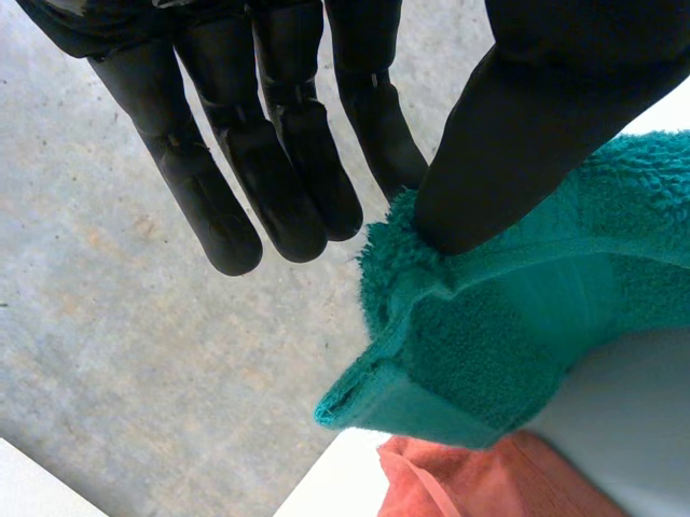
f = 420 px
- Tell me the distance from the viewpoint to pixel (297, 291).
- About 24.9 inches from the camera.
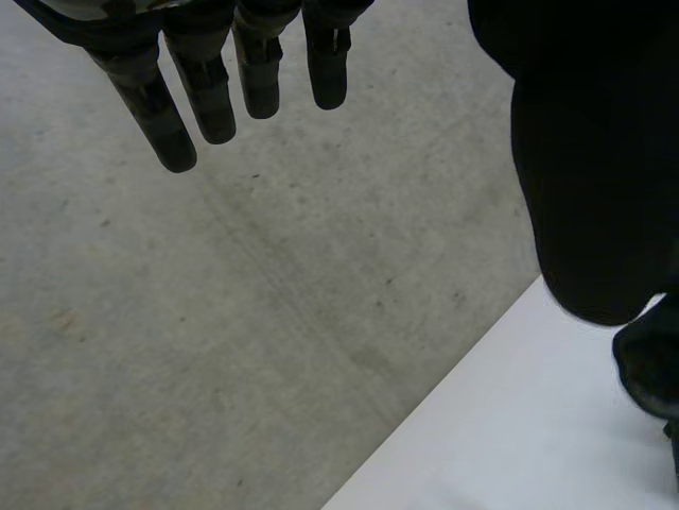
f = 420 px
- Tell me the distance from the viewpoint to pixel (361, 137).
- About 27.7 inches from the camera.
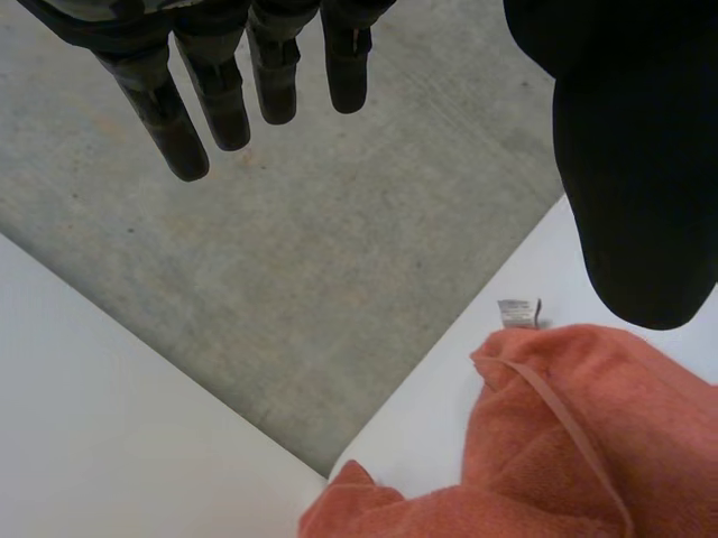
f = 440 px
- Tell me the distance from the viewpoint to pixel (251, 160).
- About 25.6 inches from the camera.
